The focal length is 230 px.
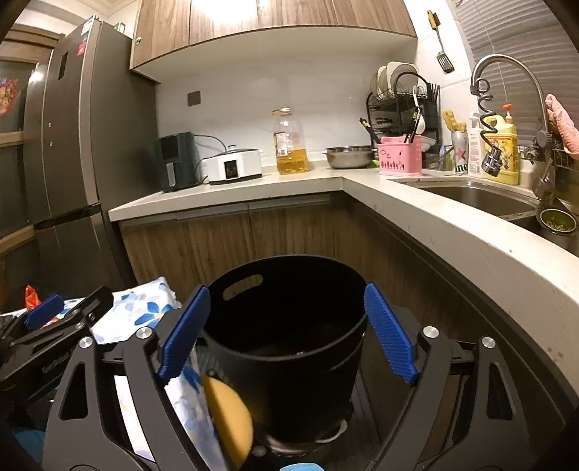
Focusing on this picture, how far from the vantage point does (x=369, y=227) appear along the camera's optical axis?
0.592 meters

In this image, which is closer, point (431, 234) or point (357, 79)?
point (431, 234)

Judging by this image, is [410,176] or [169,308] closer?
[169,308]

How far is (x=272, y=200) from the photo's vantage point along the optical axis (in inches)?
30.88

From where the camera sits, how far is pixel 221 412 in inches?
12.01

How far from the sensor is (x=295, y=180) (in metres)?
0.744

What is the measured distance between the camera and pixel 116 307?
0.374 metres

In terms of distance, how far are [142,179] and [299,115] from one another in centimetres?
94.9

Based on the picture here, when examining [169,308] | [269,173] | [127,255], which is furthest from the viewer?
[269,173]

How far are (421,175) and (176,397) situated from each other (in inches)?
32.61

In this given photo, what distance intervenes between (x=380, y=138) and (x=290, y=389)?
1335 mm

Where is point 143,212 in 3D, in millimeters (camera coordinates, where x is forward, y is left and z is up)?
(764, 575, 87)

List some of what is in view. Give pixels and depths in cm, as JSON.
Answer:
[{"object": "pale stone counter", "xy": [459, 229], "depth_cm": 19.0}, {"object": "black bin", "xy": [290, 326], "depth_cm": 40.7}]

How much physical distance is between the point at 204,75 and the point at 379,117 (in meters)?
1.081

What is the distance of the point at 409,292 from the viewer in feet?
1.237

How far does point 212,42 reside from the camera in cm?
73.7

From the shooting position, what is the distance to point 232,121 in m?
1.168

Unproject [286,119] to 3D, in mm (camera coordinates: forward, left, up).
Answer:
(997, 15, 557)
